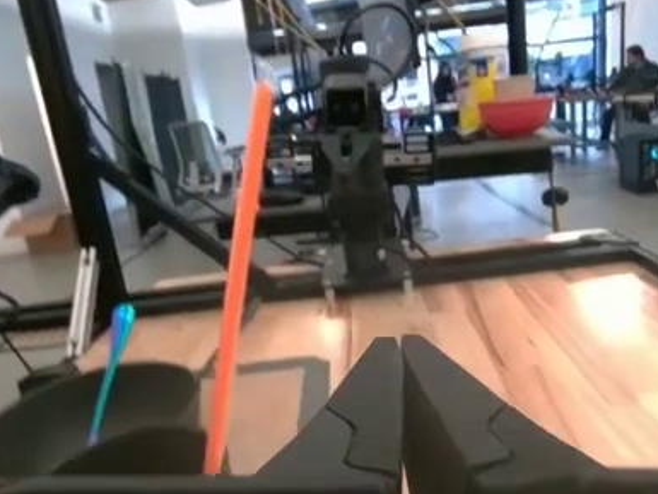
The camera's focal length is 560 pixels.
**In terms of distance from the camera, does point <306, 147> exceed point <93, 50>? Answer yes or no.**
No

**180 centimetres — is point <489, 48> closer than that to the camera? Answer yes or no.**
Yes

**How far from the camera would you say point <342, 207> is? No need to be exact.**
Around 75 centimetres

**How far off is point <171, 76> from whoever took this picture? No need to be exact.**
Around 561 centimetres

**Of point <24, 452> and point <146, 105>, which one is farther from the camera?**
Point <146, 105>

